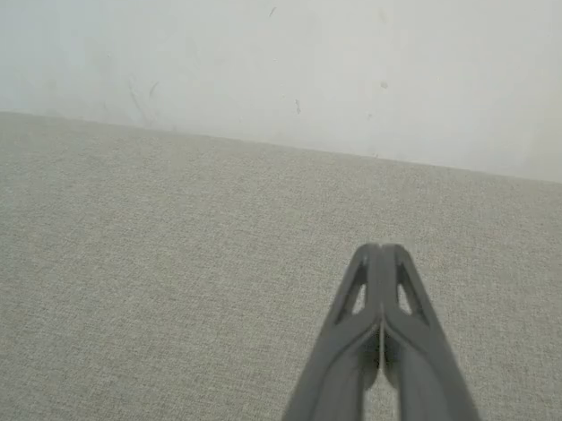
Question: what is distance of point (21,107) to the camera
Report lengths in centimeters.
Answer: 85.1 cm.

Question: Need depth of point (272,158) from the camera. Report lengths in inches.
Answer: 19.8 in.

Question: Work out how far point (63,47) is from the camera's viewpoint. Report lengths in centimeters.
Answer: 74.8 cm.

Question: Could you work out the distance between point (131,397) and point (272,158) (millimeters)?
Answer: 294 mm.

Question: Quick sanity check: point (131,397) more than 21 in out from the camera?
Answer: Nope.

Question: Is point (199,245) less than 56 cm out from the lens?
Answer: Yep.

